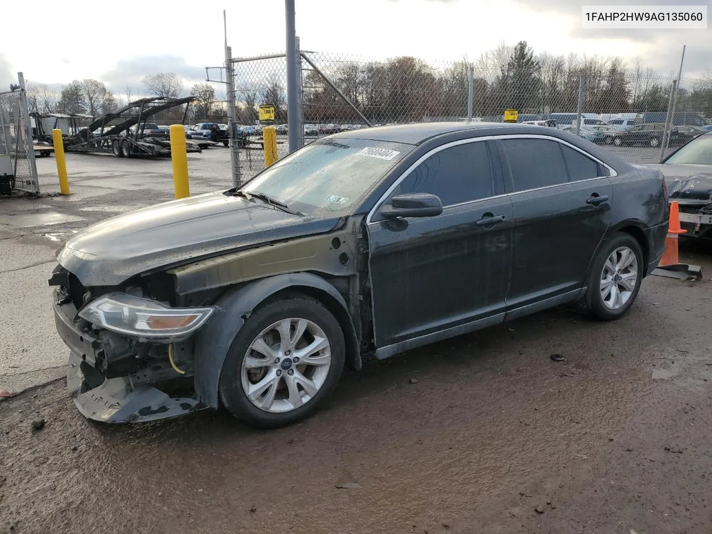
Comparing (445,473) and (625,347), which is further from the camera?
(625,347)

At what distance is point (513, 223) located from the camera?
13.5ft

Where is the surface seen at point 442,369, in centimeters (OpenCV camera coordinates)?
(62, 74, 412)

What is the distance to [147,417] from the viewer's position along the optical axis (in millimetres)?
3012

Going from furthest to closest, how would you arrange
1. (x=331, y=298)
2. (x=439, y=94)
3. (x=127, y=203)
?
(x=127, y=203) → (x=439, y=94) → (x=331, y=298)

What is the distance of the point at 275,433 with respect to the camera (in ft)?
10.8

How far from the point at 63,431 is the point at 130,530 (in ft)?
3.53

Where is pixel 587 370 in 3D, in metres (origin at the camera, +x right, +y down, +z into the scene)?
(1.67, 0.74, 4.11)

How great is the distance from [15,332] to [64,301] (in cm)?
169

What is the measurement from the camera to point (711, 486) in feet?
9.18

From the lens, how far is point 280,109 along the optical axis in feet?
28.0

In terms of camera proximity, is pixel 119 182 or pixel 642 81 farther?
pixel 119 182

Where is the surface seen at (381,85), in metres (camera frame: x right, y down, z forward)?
(0.40, -2.78, 8.75)

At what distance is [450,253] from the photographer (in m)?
3.83

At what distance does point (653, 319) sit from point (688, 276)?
5.95ft

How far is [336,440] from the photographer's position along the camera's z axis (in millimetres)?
3227

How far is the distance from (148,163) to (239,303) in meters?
22.2

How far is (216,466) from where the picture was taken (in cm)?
300

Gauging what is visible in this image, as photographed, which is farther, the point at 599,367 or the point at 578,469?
the point at 599,367

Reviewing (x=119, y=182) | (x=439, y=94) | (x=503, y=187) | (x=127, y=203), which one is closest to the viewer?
(x=503, y=187)

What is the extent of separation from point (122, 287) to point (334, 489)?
1.53 m

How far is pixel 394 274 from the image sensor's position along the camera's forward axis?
3.59 meters

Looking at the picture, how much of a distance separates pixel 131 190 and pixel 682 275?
1271 centimetres
